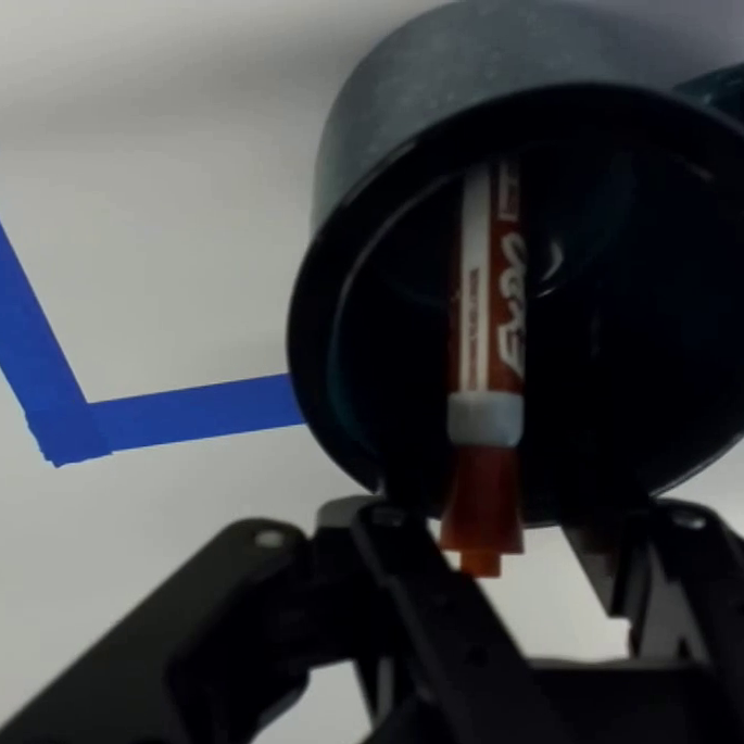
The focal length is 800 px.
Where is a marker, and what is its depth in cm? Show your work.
Position in the image: (484, 305)
Endpoints: (450, 368), (524, 369)
Size in the image = sqrt((524 - 450)^2 + (369 - 368)^2) = 74 px
Physical size ≈ 1.6 cm
Distance from the camera = focal length * physical size / size in the image = 800 * 1.6 / 74 = 17.3 cm
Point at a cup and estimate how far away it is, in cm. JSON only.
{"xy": [438, 110], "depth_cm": 13.8}
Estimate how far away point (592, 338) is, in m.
0.219
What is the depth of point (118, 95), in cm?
22.0
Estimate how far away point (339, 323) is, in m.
0.157
